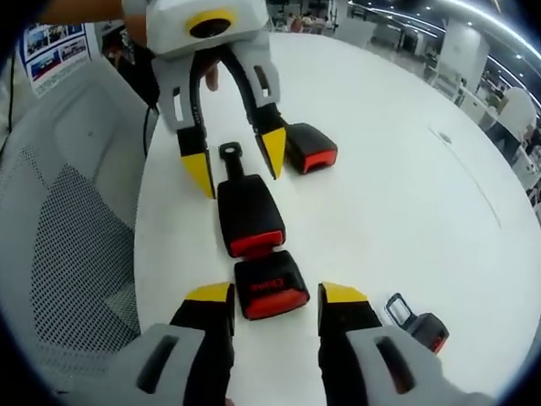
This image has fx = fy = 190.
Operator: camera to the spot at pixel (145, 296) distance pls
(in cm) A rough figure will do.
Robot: 14
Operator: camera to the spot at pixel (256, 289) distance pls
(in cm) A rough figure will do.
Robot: 13
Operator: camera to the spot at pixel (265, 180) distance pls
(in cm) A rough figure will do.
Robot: 23
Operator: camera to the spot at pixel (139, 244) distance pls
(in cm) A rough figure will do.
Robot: 17
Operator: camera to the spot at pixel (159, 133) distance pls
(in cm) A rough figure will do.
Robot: 29
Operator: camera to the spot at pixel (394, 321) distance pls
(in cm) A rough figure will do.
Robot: 13
